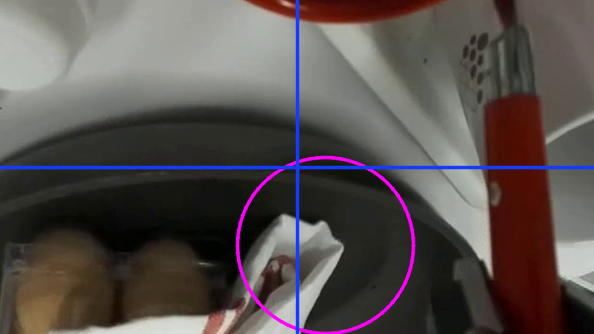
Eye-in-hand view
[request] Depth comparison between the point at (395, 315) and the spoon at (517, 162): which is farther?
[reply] The point at (395, 315).
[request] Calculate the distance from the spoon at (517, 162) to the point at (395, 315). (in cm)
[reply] 33 cm.
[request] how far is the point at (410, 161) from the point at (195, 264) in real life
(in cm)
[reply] 12 cm.
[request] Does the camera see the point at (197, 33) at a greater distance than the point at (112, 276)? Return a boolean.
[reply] False
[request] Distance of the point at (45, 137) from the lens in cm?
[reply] 32 cm.
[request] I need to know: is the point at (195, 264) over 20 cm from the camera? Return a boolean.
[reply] True
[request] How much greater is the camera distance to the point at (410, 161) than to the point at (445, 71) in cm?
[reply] 7 cm.
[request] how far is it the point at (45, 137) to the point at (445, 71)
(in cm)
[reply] 18 cm.
